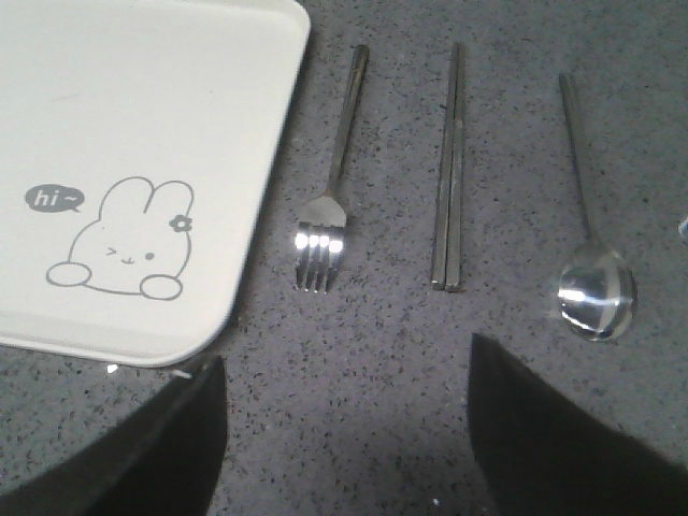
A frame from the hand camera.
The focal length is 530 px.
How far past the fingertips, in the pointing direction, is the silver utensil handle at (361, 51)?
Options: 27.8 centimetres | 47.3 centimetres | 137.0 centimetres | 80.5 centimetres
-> 27.8 centimetres
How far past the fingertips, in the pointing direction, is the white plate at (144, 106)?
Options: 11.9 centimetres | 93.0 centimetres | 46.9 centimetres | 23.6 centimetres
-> 23.6 centimetres
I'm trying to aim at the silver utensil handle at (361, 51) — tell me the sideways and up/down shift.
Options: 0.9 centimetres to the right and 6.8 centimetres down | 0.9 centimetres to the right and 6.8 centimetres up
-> 0.9 centimetres to the right and 6.8 centimetres up
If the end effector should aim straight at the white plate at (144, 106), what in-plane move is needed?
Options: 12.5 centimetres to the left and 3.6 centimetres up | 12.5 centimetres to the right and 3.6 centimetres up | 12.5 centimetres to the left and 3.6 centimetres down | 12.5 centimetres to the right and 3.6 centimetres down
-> 12.5 centimetres to the left and 3.6 centimetres up
